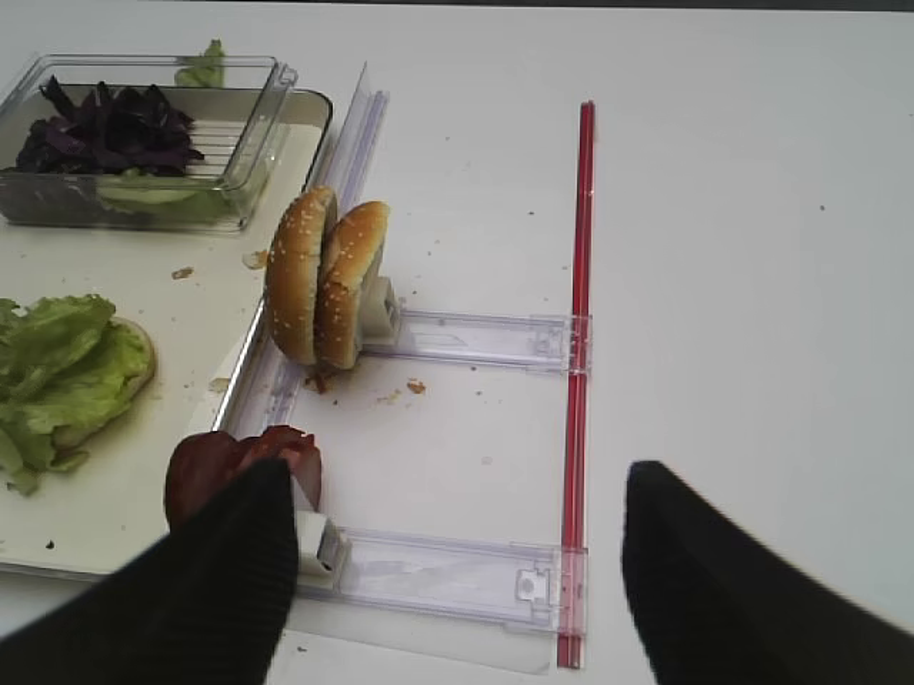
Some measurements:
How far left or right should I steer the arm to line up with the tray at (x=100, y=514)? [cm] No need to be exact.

18 to the left

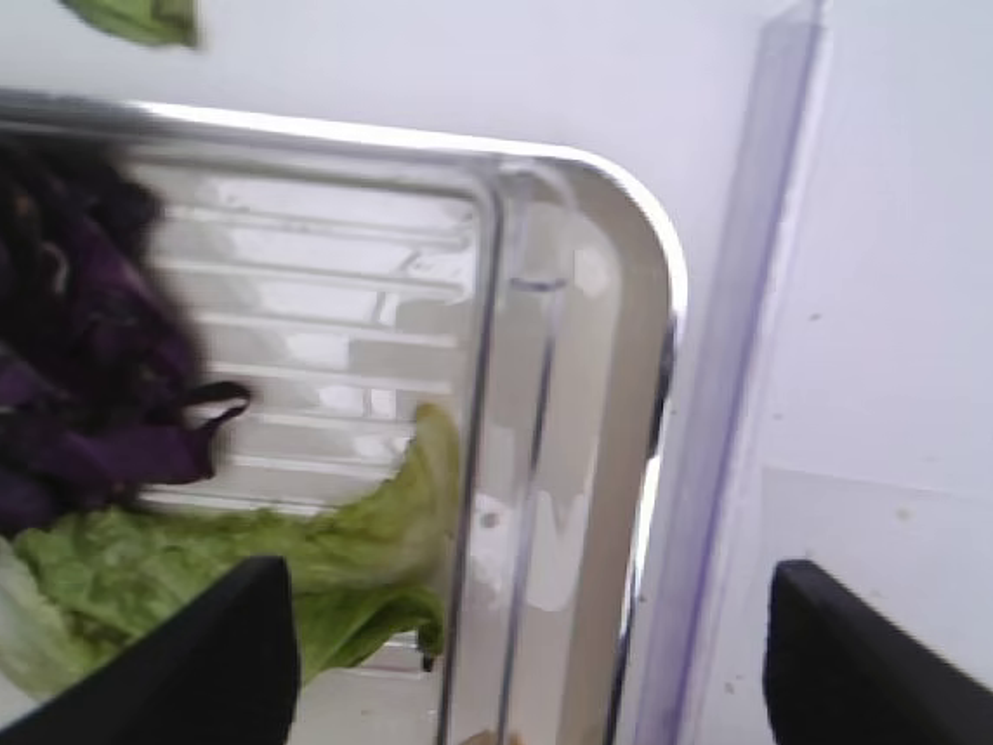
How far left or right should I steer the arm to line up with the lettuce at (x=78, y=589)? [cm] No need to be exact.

10 to the left

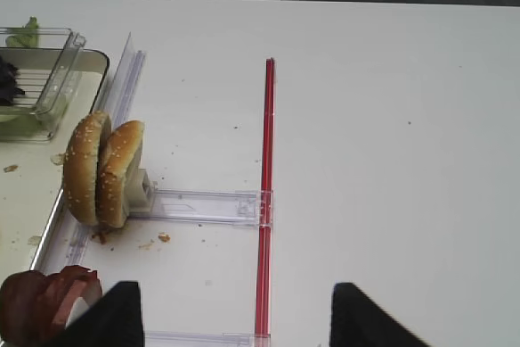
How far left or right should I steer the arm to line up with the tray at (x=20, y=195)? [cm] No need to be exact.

20 to the left

